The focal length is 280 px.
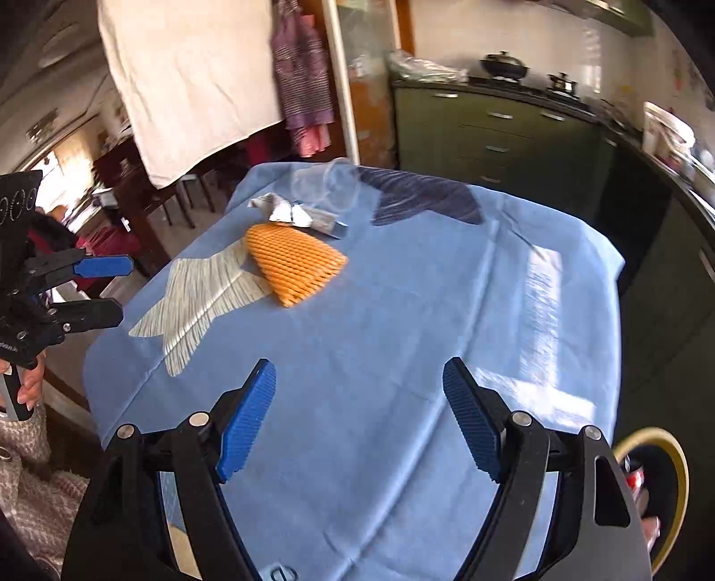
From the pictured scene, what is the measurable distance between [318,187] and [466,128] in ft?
4.62

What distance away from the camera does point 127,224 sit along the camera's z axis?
1.16 m

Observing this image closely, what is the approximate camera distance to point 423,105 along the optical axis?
4.399 feet

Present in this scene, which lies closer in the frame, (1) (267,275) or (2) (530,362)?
(2) (530,362)

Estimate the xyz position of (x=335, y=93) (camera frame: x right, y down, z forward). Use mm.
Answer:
(-87, -914, 1002)

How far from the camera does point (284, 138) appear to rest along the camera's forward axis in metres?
1.41

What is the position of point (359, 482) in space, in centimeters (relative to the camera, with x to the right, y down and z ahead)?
(0.3, 12.9, 15.7)

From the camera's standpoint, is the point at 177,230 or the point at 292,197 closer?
the point at 292,197

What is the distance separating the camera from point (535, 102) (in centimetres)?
98.4

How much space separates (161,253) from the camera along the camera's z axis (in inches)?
52.78

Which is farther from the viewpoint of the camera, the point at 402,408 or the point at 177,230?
the point at 177,230

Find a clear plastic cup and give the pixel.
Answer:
(331,183)

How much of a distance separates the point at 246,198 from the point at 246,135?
74.0 cm

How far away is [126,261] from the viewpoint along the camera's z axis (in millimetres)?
179

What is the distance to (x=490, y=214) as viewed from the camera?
319 millimetres

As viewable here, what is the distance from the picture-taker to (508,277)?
0.26 m

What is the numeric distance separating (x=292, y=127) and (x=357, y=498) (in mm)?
1402

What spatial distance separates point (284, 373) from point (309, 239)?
15.6 cm
